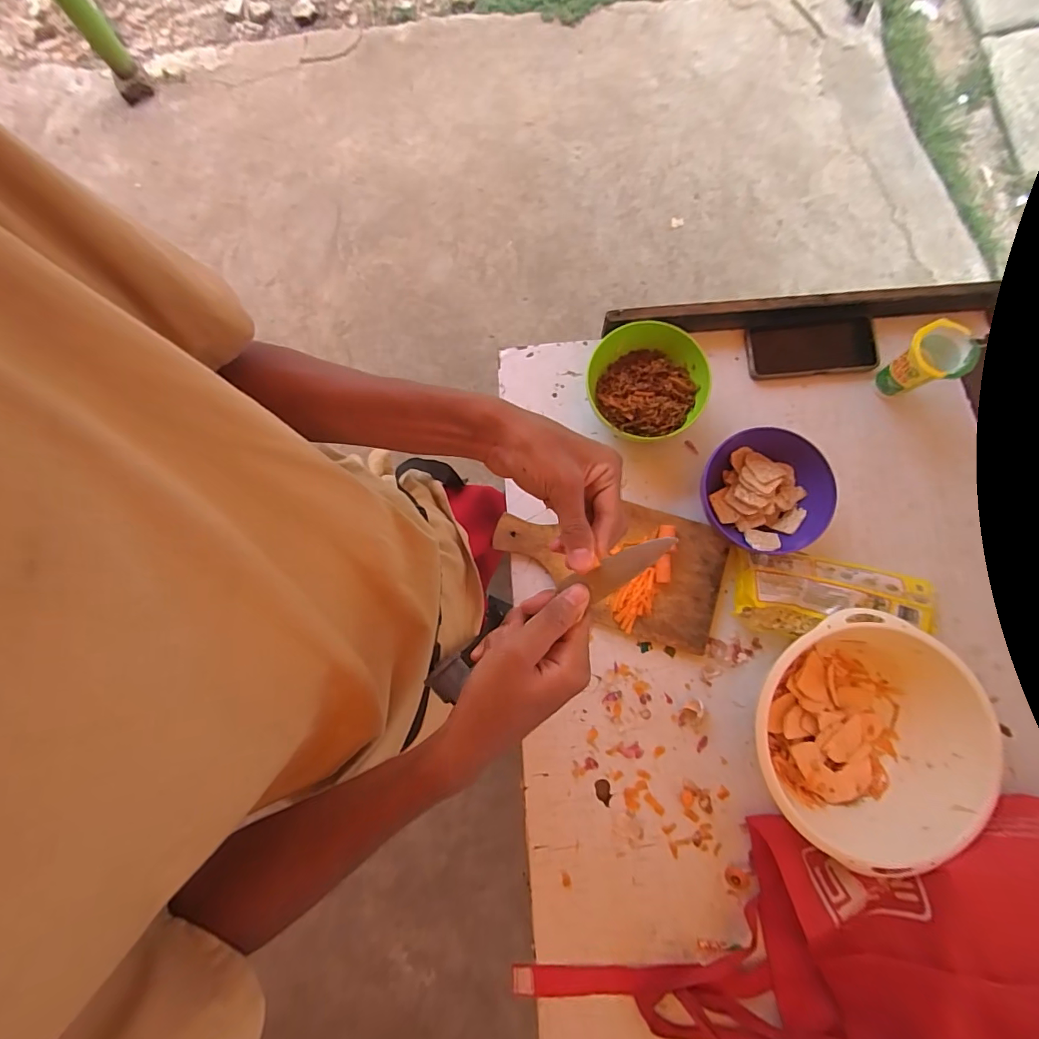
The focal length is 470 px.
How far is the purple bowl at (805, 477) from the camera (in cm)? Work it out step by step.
Edges: (700, 492), (837, 493)
Actual span across the view: about 17.1 cm
Span in pixels = sqrt((837 - 700)^2 + (493 - 492)^2) = 137 px
Depth = focal length * actual span / span in pixels = 470 * 17.1 / 137 = 58.7 cm
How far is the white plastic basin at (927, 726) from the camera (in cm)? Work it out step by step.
Edges: (872, 610), (872, 876)
Actual span across the view: about 30.2 cm
Span in pixels = 876 - 610 = 266 px
Depth = focal length * actual span / span in pixels = 470 * 30.2 / 266 = 53.4 cm
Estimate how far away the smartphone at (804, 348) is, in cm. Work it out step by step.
Edges: (747, 356), (875, 343)
Actual span across the view: about 17.7 cm
Span in pixels = sqrt((875 - 747)^2 + (356 - 343)^2) = 129 px
Depth = focal length * actual span / span in pixels = 470 * 17.7 / 129 = 64.5 cm
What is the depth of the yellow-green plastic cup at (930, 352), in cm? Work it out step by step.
Edges: (958, 323), (886, 396)
Actual span across the view: about 13.0 cm
Span in pixels = sqrt((958 - 886)^2 + (396 - 323)^2) = 103 px
Depth = focal length * actual span / span in pixels = 470 * 13.0 / 103 = 59.3 cm
